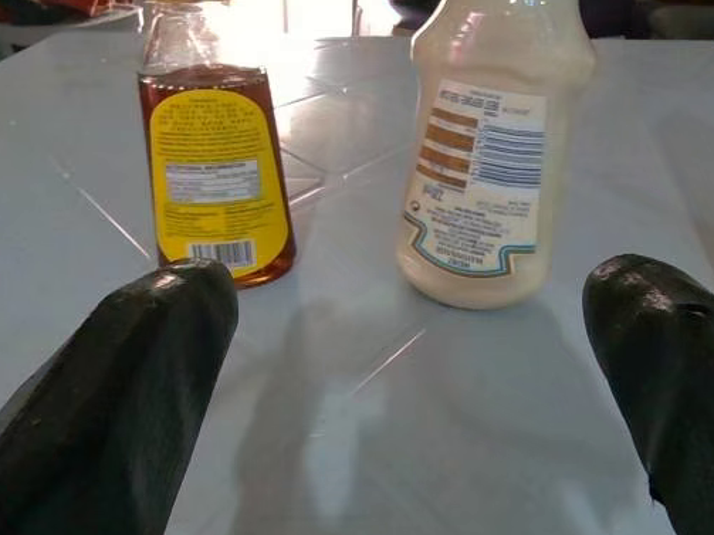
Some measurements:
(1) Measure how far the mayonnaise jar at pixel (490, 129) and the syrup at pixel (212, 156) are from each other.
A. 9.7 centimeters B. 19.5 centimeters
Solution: A
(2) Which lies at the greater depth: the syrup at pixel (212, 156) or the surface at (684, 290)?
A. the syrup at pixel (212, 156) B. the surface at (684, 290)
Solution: A
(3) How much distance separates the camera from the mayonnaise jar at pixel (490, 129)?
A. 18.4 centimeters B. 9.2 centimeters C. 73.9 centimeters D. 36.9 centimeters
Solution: A
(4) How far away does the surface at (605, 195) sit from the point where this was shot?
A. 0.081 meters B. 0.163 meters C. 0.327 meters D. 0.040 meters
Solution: C
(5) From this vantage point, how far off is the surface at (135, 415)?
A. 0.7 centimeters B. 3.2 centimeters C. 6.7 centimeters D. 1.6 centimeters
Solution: C
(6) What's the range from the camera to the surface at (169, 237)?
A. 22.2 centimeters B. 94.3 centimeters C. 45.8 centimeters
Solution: A
